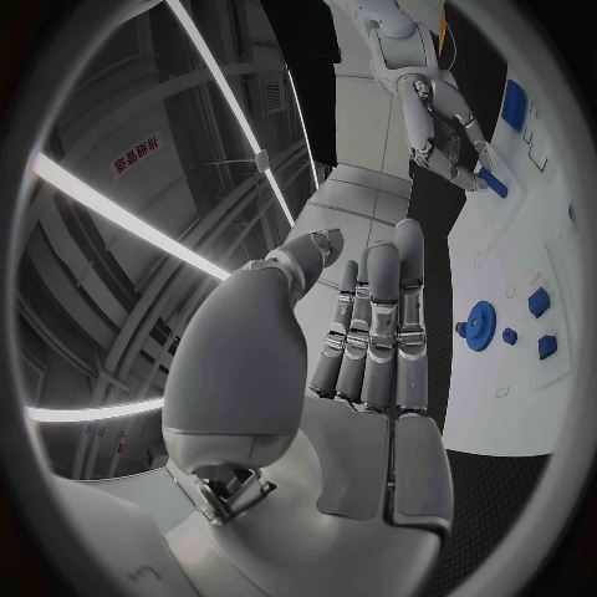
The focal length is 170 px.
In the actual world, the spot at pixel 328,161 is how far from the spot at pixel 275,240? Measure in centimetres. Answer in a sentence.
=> The spot at pixel 328,161 and the spot at pixel 275,240 sit about 145.8 centimetres from each other.
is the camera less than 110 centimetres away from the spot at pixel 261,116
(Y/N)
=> N
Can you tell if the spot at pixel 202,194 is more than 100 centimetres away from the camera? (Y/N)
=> Y
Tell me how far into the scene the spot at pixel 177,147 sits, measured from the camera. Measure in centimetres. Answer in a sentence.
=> In camera coordinates, the spot at pixel 177,147 has a depth of 160.3 centimetres.
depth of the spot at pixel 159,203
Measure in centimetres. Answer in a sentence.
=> Looking through the camera, the spot at pixel 159,203 is about 143.7 centimetres away.
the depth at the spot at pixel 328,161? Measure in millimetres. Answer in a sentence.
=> From the viewpoint of this photo, the spot at pixel 328,161 is 2000 millimetres away.
